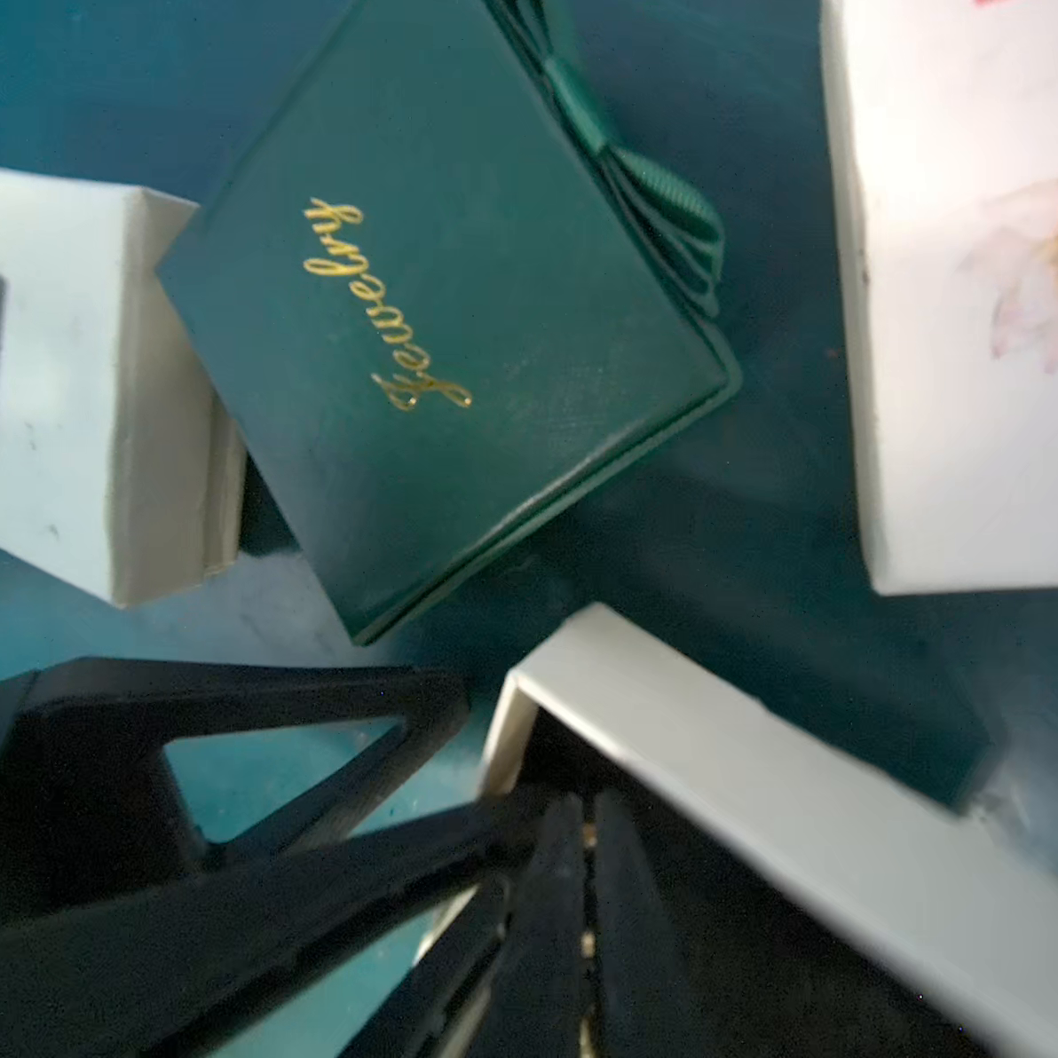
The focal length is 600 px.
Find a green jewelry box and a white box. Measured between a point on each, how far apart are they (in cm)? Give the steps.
Green jewelry box: pixel (442, 275), depth ~ 9.9 cm
White box: pixel (110, 475), depth ~ 13.2 cm
Offset in the image plane ~ 8.6 cm
Depth offset = 13.2 - 9.9 = 3.3 cm
Distance = sqrt(offset in the image plane**2 + depth offset**2) = sqrt(8.6**2 + 3.3**2) = 9.2 cm
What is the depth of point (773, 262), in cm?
11.2
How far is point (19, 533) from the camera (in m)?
0.146
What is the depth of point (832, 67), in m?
0.092
